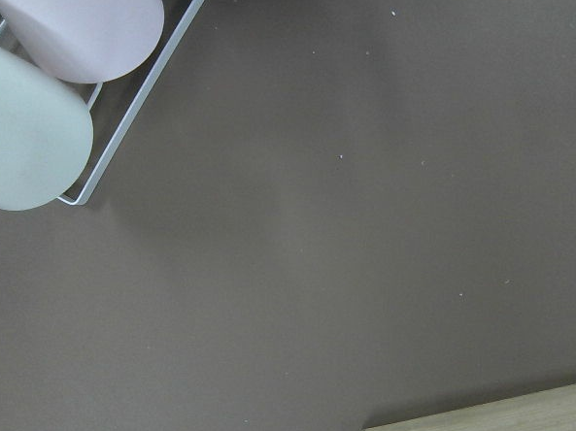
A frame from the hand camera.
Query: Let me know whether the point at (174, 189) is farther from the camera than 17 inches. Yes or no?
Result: no
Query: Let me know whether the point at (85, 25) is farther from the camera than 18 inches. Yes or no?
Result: no
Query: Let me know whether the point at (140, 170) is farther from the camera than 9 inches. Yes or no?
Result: yes
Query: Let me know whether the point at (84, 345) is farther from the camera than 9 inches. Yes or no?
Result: yes
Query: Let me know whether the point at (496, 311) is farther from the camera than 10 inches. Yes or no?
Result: yes
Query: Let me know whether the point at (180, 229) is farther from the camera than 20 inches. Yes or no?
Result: no
